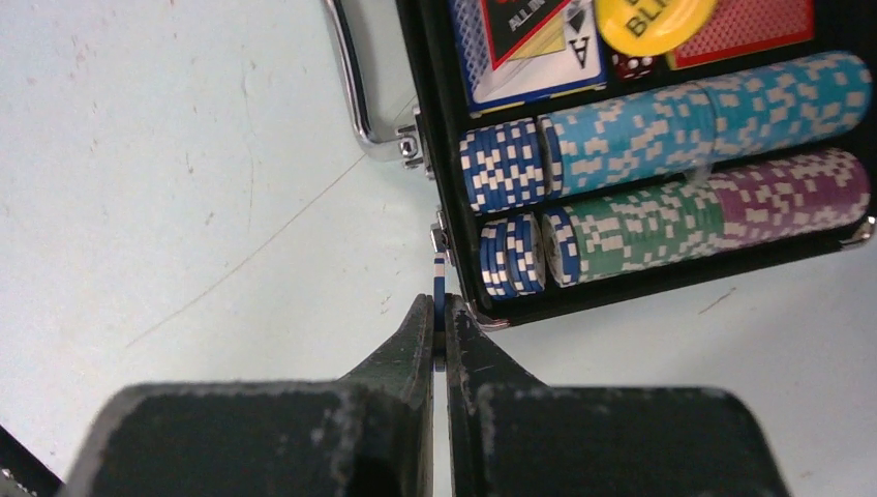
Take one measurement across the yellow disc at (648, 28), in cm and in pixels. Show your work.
Real size: about 4.1 cm
Endpoints: (599, 28), (700, 28)
Size in the image = 700 - 599 = 101 px
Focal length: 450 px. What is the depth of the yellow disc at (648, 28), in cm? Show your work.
Distance from the camera = focal length * real size / size in the image = 450 * 4.1 / 101 = 18.3 cm
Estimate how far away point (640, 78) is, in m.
0.208
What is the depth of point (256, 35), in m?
0.222
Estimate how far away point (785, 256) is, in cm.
21.6
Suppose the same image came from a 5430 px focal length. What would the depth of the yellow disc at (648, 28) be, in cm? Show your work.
Distance from the camera = focal length * real size / size in the image = 5430 * 4.1 / 101 = 220.4 cm
